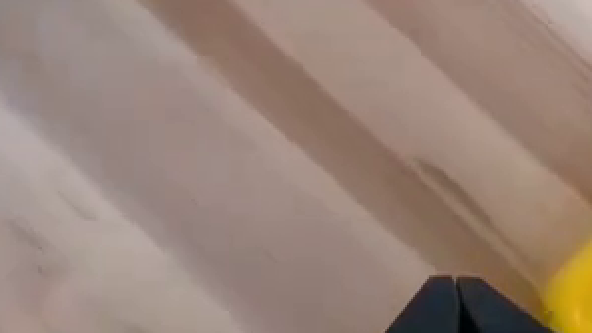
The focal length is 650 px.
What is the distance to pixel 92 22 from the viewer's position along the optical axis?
0.19m

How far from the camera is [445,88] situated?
0.597ft

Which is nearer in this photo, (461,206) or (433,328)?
(433,328)

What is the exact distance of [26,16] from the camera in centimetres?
18.8

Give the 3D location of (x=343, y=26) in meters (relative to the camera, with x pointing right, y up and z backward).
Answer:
(0.014, 0.040, -0.186)

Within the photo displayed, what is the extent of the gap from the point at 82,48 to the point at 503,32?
118mm

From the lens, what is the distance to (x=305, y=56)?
0.18 m

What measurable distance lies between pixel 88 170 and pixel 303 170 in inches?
2.22

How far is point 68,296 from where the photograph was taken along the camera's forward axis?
0.578 ft

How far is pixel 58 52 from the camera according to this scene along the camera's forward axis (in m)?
0.19

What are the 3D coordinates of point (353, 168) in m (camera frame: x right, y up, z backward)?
(0.017, -0.001, -0.179)

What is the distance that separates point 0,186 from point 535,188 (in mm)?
144

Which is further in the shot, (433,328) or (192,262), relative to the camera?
(192,262)

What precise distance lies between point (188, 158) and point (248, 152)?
0.02 metres

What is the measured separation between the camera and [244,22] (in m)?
0.19

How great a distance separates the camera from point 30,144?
0.599 feet

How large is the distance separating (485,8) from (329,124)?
0.189 ft

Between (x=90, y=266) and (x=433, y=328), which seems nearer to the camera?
(x=433, y=328)

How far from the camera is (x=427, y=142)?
0.589 feet

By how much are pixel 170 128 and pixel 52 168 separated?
0.03 m

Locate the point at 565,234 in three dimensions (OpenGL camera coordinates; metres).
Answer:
(0.077, -0.019, -0.174)
